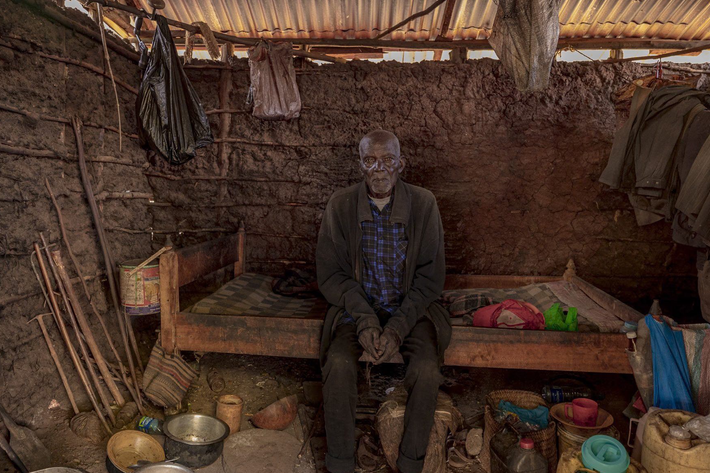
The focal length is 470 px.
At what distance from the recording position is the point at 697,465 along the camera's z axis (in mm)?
2129

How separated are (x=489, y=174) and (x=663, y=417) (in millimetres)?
2525

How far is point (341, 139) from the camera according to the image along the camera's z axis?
4.37 meters

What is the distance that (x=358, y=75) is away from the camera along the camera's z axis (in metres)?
4.32

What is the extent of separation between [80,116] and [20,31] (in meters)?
0.65

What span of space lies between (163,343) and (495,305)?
7.34 feet

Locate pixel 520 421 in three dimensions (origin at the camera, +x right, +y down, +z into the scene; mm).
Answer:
(913, 1027, 2615)

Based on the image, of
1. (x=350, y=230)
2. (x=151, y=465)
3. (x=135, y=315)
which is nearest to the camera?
(x=151, y=465)

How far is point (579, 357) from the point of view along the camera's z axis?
284 centimetres

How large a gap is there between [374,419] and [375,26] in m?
3.24

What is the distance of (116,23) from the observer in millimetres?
4054

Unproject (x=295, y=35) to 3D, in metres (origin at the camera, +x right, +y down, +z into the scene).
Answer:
(-0.54, -1.80, 4.23)

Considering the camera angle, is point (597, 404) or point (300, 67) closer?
point (597, 404)

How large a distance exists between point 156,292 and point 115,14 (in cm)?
246

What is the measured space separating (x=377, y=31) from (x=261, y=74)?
1.10 m

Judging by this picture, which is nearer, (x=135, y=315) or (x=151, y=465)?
(x=151, y=465)

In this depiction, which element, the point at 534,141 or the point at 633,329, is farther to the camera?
the point at 534,141

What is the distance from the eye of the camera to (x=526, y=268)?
450 cm

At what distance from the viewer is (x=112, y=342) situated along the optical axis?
138 inches

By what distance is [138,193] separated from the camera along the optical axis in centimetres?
403

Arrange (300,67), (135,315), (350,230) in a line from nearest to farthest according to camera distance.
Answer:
(350,230)
(135,315)
(300,67)

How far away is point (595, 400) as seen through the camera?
11.2 ft

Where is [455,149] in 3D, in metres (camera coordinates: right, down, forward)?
(0.92, -0.80, 4.36)
